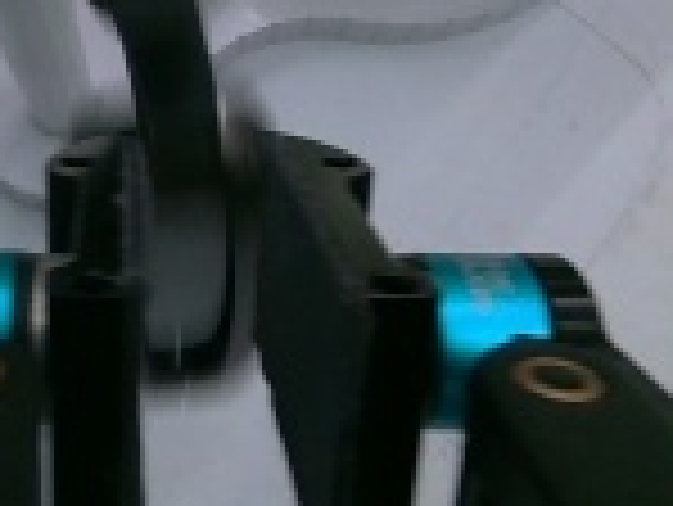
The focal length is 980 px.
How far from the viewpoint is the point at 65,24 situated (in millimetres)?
207

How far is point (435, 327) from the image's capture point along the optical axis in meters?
0.083

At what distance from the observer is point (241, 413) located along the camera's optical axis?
27.9 centimetres

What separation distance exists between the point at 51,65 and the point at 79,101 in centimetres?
2.8

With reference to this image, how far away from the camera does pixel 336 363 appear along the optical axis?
0.277ft

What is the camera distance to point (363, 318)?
0.081 meters

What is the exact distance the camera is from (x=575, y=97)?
1.018 ft

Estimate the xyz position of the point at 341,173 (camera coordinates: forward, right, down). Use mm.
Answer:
(108, 0, -9)

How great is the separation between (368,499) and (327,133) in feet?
0.720

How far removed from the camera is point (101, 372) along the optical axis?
3.07 inches

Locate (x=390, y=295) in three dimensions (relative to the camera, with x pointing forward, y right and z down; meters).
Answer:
(0.081, 0.004, 0.003)

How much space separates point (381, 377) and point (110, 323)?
2.2 centimetres

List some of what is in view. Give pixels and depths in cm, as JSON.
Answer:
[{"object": "black ladle", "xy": [173, 110], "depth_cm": 11.5}]

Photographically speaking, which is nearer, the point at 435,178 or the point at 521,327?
the point at 521,327

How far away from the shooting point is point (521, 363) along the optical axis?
80mm

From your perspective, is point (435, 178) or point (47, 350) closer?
point (47, 350)

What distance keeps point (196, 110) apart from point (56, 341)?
0.151ft
